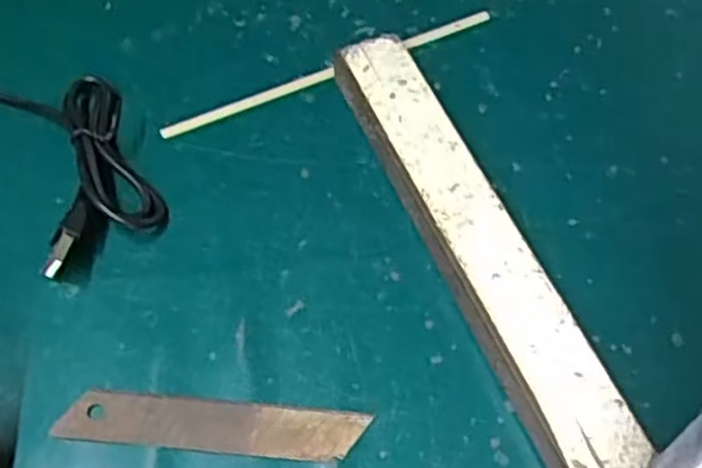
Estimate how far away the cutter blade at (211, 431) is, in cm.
25.6
